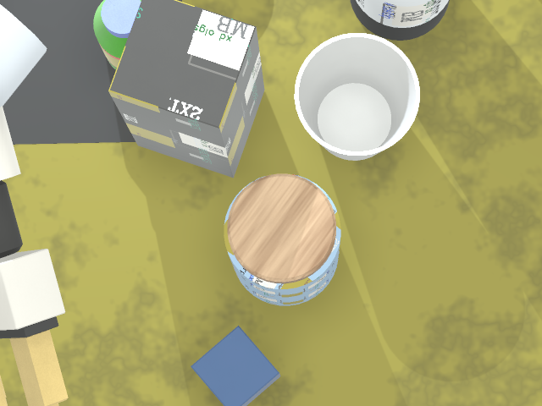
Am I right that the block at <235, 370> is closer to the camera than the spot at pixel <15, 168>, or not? no
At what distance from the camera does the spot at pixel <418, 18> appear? 133 centimeters
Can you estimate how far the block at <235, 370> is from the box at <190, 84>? 23 centimeters
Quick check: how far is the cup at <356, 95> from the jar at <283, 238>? 20 centimeters
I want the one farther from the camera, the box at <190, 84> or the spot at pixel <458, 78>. the spot at pixel <458, 78>
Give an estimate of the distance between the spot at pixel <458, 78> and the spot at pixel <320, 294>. 19 centimeters
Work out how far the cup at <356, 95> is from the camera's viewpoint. 138 centimeters
